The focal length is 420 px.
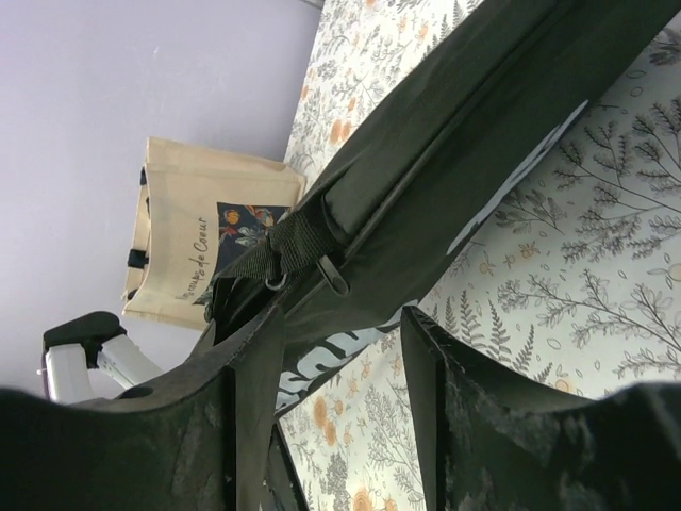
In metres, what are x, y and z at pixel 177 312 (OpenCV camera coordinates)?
(-0.300, 0.094, 0.743)

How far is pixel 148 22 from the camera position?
744 millimetres

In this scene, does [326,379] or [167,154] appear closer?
[326,379]

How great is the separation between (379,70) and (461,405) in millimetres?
547

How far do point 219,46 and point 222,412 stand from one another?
0.875m

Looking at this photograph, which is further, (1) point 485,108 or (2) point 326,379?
(2) point 326,379

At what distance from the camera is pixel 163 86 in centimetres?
79.0

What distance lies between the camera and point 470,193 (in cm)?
18.3

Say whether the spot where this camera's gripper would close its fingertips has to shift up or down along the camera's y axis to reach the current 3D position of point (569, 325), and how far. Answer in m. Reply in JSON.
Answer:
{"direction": "down", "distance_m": 0.021}

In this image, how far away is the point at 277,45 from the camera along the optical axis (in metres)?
0.837

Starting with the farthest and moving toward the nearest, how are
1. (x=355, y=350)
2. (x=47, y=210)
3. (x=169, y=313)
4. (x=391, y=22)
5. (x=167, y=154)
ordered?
(x=47, y=210) > (x=169, y=313) > (x=167, y=154) > (x=391, y=22) > (x=355, y=350)

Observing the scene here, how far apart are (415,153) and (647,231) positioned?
0.170 meters

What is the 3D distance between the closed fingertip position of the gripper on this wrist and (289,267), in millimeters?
27

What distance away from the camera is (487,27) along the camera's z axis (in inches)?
4.90

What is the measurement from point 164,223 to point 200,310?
206 millimetres

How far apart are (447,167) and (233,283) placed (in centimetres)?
10.8

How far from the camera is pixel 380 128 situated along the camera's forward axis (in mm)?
142

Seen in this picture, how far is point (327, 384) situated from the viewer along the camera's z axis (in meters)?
0.548

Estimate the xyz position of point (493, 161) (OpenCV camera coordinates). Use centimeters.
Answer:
(6.2, -4.1, 17.2)

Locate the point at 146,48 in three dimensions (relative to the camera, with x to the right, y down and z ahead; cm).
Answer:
(-36.4, -38.8, 75.7)

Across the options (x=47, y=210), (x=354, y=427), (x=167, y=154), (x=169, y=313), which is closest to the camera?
(x=354, y=427)

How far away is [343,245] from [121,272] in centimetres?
88.1

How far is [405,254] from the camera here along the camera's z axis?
19.1cm

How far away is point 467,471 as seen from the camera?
0.068m

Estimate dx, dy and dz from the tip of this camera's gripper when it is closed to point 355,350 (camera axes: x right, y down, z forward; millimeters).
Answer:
(10, 48, 159)

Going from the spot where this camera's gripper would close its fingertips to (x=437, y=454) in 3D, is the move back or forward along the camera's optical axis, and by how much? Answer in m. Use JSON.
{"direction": "back", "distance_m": 0.060}
